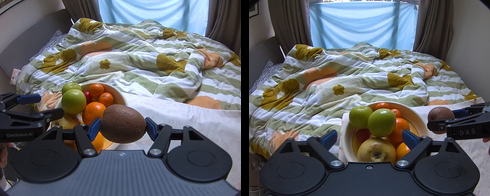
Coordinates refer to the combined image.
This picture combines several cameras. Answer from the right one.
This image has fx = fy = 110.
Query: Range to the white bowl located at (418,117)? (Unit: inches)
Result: Roughly 9.9 in.
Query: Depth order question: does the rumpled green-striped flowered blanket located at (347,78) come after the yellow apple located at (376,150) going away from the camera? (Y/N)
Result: Y
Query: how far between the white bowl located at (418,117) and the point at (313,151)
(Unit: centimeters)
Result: Estimated: 23.9 cm.
